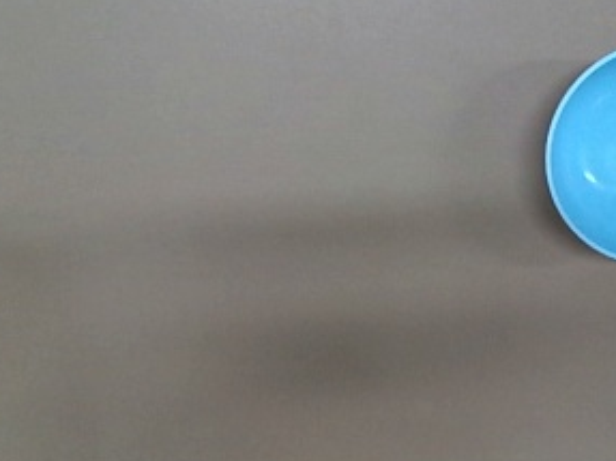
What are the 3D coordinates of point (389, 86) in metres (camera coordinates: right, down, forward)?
(0.052, -0.092, 0.527)

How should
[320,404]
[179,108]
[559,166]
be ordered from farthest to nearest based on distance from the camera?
[320,404] → [179,108] → [559,166]

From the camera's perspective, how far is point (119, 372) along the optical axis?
585 millimetres

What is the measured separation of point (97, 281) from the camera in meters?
0.572

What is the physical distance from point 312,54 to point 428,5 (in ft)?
0.260

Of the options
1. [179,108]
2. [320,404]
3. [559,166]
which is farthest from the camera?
[320,404]

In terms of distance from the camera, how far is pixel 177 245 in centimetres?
56.1

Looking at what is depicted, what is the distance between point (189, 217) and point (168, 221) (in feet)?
0.048

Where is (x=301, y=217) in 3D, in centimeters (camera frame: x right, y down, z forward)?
(-0.3, -0.9, 55.0)

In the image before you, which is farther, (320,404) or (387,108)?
(320,404)

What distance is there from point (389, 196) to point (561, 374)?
0.562 ft

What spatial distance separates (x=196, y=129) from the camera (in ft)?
1.782

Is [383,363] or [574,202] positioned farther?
[383,363]

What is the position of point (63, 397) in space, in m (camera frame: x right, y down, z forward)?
(-0.167, 0.115, 0.593)

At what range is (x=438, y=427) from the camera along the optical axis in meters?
0.575

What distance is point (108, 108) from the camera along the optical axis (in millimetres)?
545

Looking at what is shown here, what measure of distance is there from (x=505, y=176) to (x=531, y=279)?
0.237 feet

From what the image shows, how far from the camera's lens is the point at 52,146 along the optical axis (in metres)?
0.554

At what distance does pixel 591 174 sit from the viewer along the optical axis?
51.3 cm

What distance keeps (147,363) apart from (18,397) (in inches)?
3.71

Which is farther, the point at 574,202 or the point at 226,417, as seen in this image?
the point at 226,417

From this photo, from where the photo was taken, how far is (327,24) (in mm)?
521

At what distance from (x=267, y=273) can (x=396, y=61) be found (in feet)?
0.536
